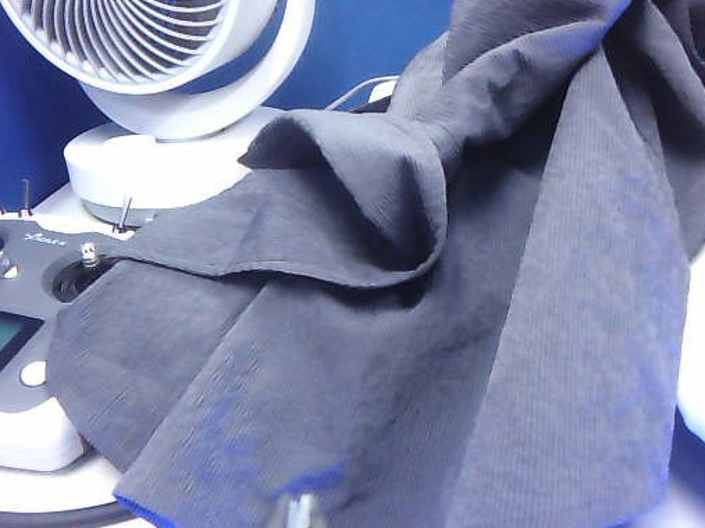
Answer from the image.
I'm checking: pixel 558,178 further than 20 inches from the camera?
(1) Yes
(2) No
(2) No

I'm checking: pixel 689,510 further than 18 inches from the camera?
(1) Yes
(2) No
(2) No

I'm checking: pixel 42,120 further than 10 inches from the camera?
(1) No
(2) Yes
(2) Yes

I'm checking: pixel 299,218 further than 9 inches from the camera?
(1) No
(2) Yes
(2) Yes

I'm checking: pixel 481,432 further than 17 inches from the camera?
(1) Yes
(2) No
(2) No

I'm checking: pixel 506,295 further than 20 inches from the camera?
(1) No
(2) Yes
(1) No

